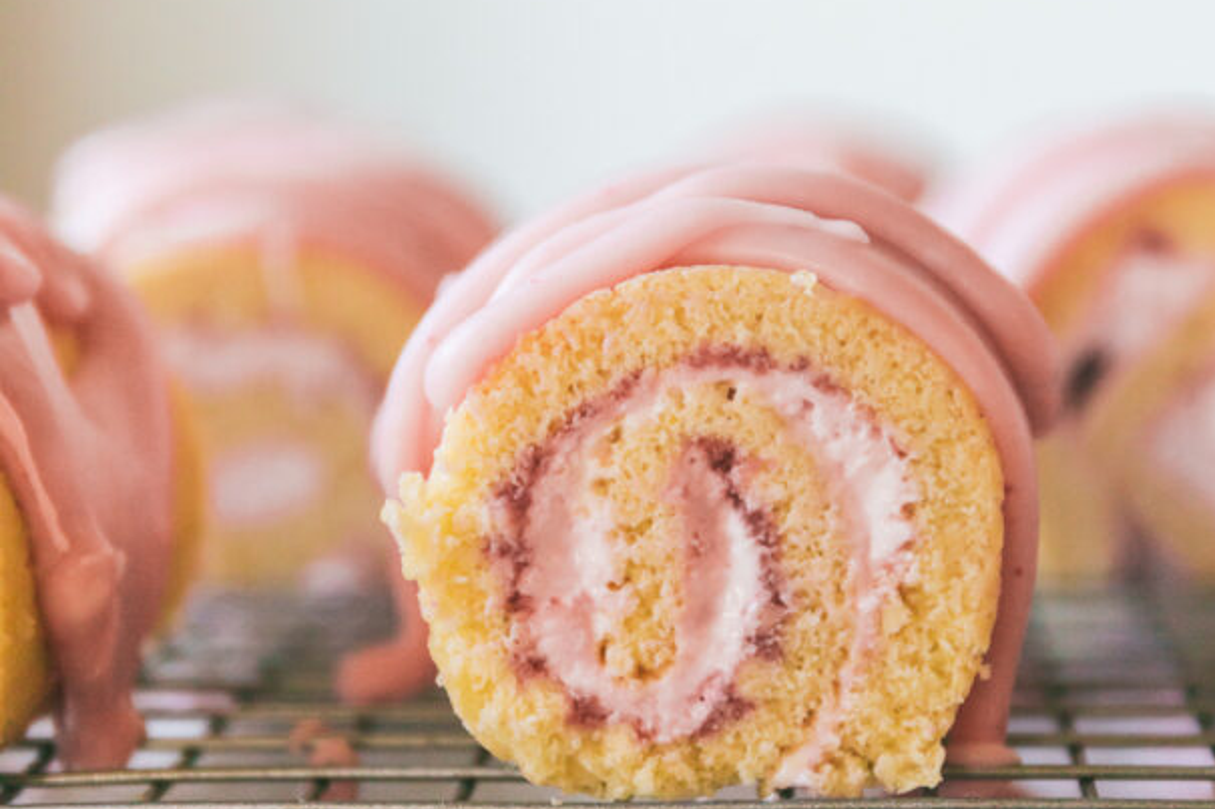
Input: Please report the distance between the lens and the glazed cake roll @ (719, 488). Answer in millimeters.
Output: roughly 281 millimetres
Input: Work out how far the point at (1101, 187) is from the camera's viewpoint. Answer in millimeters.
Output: roughly 355 millimetres
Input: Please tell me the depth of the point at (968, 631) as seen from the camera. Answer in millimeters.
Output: roughly 281 millimetres
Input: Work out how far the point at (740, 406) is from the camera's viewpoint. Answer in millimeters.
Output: roughly 280 millimetres
